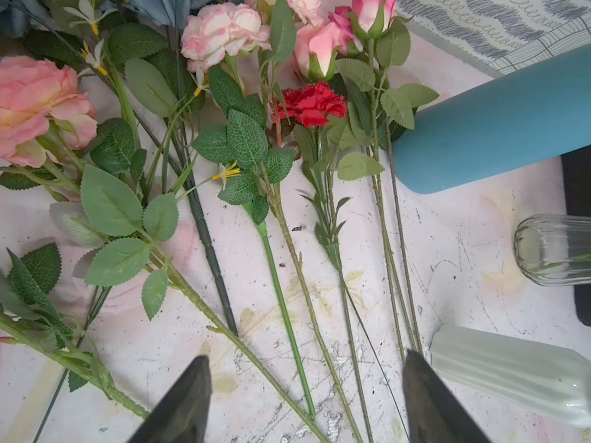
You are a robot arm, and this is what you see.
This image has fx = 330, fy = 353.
Prompt: Drawing a vertical divider line midway between the red carnation at column 312, row 101 and the small white ribbed vase at column 537, row 374, which side of it is the small white ribbed vase at column 537, row 374 on, right or left?
Response: right

Prompt: Would you agree or disagree with calling it a mistake to say the small white ribbed vase at column 537, row 374 is left of the gripper from the camera's view?
Response: agree

Prompt: With x increasing rightward, is the step dx from the image centre to the matte blue cylindrical vase at column 547, row 110 positive?
Response: yes

Prompt: Would a sideways shift to the camera's left take the gripper toward or away from the matte blue cylindrical vase at column 547, row 110?
Response: away from

